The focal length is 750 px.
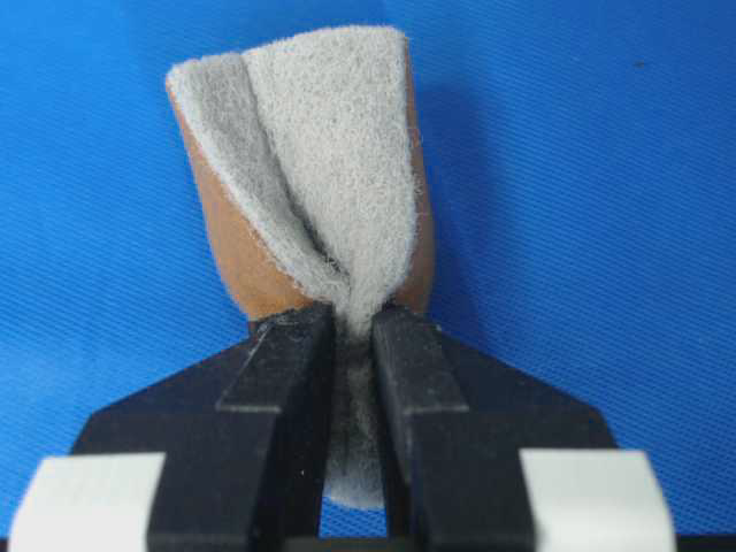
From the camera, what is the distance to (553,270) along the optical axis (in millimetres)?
192

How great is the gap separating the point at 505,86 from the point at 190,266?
0.315 feet

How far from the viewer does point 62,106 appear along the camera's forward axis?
0.196m

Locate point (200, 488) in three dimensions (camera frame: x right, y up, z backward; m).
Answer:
(-0.015, -0.019, -0.070)

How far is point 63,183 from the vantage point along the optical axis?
0.192 metres

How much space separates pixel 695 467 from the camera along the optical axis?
0.600 ft

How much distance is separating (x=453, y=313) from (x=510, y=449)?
0.113 meters

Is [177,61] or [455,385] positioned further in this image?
[177,61]

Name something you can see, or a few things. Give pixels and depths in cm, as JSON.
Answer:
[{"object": "sponge", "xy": [316, 171], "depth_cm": 15.8}]

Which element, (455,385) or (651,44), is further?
(651,44)

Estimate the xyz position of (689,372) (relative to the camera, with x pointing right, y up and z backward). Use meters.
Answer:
(0.082, -0.021, -0.187)

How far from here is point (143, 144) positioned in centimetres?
19.5

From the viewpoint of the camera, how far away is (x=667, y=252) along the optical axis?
0.193m

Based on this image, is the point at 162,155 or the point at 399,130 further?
the point at 162,155

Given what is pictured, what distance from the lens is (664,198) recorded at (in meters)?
0.195

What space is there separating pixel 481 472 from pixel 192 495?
28 millimetres

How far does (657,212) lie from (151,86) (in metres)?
0.137

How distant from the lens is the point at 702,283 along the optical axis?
0.627 ft
